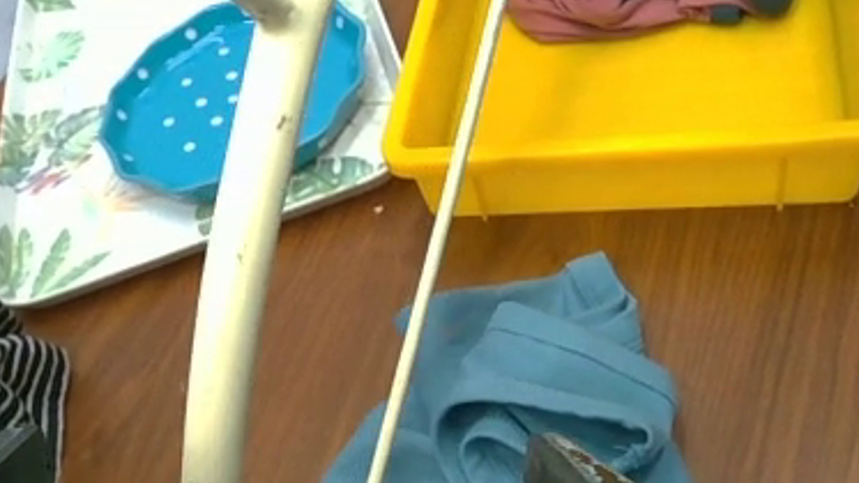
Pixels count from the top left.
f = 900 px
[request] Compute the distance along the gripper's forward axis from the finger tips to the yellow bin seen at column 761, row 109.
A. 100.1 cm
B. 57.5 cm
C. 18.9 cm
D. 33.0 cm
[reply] D. 33.0 cm
